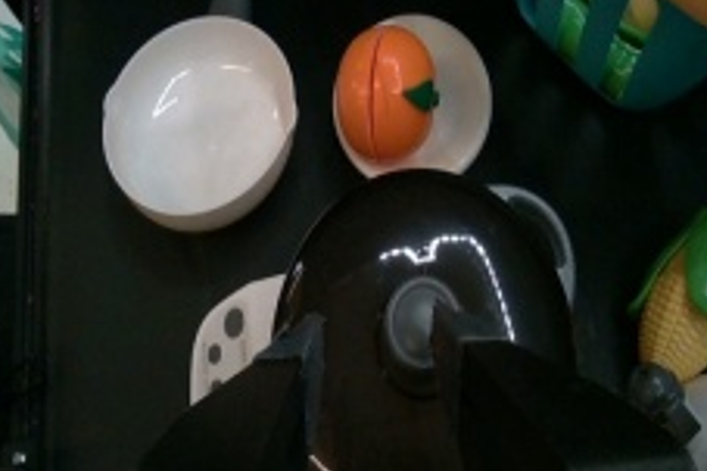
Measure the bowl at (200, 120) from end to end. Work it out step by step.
Actual size ≈ 12.0 cm
Edges: (134, 55), (269, 189)
Apparent size = √((269 − 134)² + (189 − 55)²) = 190 px
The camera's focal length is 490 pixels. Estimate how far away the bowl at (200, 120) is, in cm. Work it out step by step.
Distance = focal length × actual size ÷ apparent size = 490 × 12.0 ÷ 190 = 30.9 cm
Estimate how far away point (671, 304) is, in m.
0.244
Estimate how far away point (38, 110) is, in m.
0.358
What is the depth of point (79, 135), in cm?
34.8
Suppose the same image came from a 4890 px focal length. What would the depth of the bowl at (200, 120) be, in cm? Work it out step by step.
Distance = focal length × actual size ÷ apparent size = 4890 × 12.0 ÷ 190 = 308.8 cm
